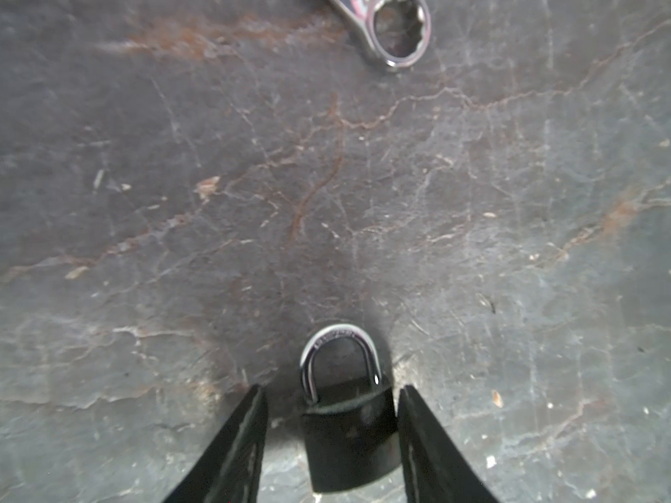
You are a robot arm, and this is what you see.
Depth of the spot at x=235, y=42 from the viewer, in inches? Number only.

3.2

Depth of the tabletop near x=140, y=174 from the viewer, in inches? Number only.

3.3

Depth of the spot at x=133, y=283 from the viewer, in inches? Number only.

3.4

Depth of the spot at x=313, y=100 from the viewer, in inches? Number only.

3.5

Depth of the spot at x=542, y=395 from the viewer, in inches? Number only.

4.6

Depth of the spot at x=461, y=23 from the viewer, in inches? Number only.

3.6

